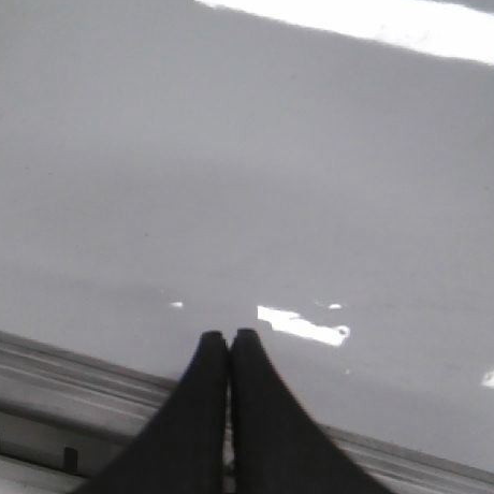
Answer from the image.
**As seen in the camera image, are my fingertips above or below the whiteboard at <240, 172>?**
Below.

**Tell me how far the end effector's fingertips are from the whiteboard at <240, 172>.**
0.085 m.

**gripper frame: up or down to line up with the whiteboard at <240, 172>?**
Up.

